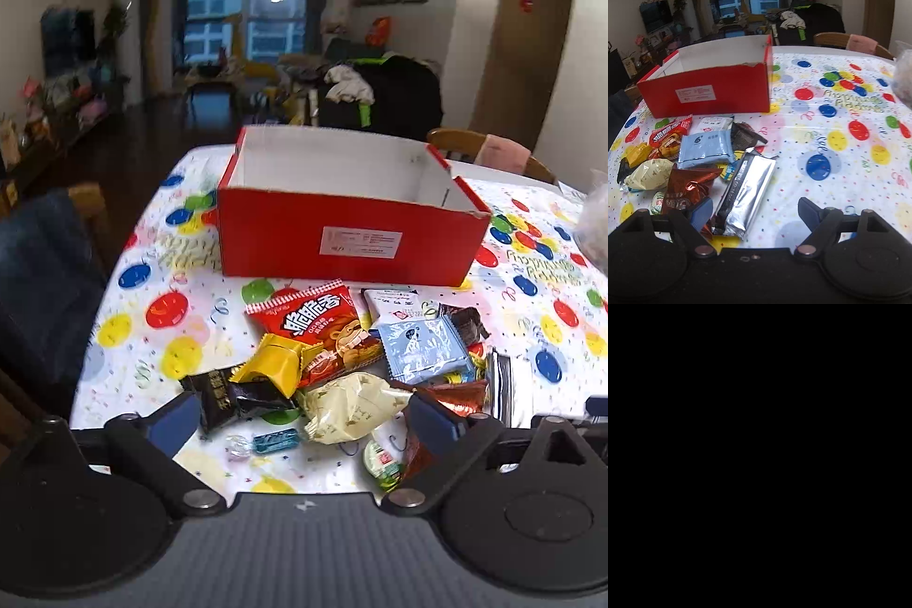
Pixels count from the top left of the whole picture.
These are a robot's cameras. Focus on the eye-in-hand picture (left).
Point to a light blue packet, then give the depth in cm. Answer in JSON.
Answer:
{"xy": [421, 346], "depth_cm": 29.3}

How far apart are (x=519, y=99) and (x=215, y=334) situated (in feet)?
9.097

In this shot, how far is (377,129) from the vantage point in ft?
6.271

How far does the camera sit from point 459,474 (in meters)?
0.066

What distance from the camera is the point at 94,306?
52.3cm

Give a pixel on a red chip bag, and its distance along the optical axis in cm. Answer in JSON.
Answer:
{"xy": [313, 323], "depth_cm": 30.9}

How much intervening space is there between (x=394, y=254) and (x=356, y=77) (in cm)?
192.5

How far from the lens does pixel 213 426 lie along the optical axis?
243mm

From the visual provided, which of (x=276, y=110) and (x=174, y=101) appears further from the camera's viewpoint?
(x=174, y=101)

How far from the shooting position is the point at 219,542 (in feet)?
0.153

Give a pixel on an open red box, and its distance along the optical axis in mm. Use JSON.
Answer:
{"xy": [346, 234], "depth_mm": 339}

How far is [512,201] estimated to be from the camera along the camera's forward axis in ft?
2.026

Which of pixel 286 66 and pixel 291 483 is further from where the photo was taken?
pixel 286 66

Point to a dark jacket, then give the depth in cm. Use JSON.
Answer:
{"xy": [27, 280], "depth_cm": 38.7}

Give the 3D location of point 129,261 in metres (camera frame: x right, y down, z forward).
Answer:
(-0.211, -0.052, 0.388)

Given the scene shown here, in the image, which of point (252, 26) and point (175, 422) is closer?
point (175, 422)

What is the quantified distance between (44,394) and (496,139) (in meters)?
1.269

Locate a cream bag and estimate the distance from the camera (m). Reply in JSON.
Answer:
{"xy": [351, 408], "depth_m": 0.231}

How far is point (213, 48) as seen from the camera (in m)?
3.720

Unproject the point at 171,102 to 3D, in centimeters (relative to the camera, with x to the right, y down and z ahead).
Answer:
(-165.7, -253.2, 363.9)

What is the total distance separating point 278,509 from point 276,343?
215 mm

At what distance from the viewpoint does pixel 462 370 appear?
29.9cm

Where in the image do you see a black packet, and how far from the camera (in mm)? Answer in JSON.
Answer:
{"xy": [225, 398], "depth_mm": 249}
